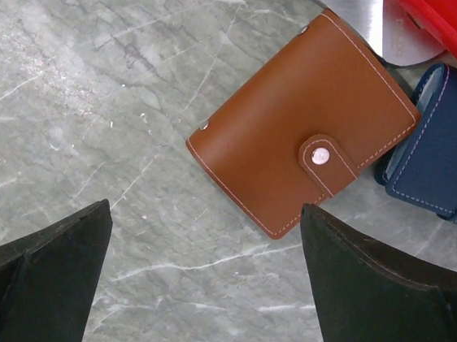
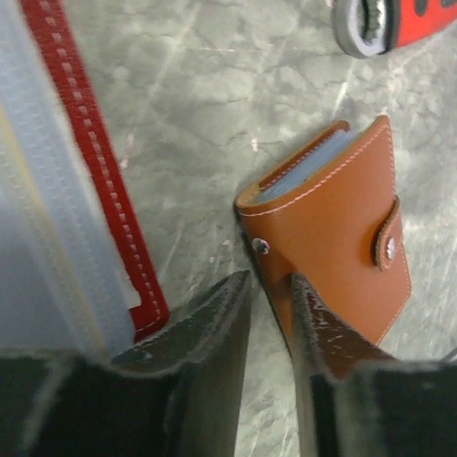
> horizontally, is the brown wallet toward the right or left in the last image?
Right.
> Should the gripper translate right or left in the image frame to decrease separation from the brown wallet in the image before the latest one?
Right.
